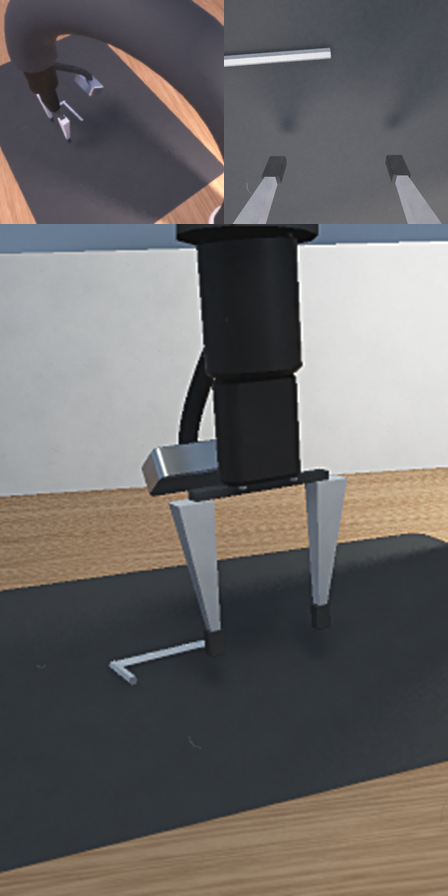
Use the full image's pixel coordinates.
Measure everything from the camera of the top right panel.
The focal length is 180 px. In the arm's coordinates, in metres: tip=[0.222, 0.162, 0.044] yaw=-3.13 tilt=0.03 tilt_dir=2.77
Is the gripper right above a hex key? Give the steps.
Hex key: at (245, 61)
Spot straight below the gripper: (335, 137)
Offset right in the image: about -0.050 m
Offset up in the image: about 0.061 m
Image right, in the arm's axes = (cos(yaw), sin(yaw)) = (cos(-3.13), sin(-3.13)) = (-1.000, -0.012)
Image up, in the arm's axes = (-sin(yaw), cos(yaw)) = (0.012, -1.000)
Move = offset right * image right + offset up * image up = -0.050 * (-1.000, -0.012) + 0.061 * (0.012, -1.000) = (0.051, -0.060) m
Target = tip + move = (0.222, 0.162) + (0.051, -0.060) = (0.273, 0.102) m
Distance to move = sqrt(0.051^2 + (-0.060)^2) = 0.079 m
Lined up (within 0.02 m)? 0.079 >= 0.02, so no
